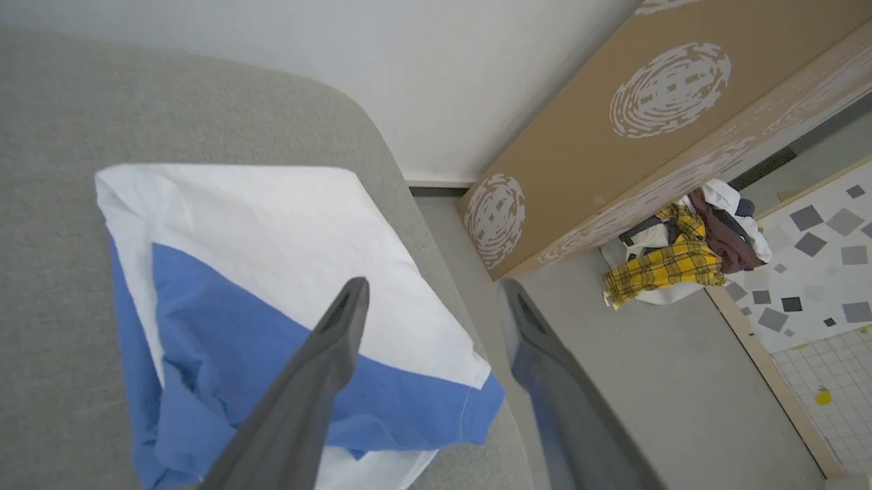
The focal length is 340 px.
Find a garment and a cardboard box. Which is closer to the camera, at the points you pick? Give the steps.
Garment: pixel (725, 242), depth ≈ 89.8 cm
Cardboard box: pixel (719, 75), depth ≈ 44.5 cm
Depths: 44.5 < 89.8
Closer to the camera: cardboard box
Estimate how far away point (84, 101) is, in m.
0.21
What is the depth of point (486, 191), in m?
0.83
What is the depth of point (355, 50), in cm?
47.0
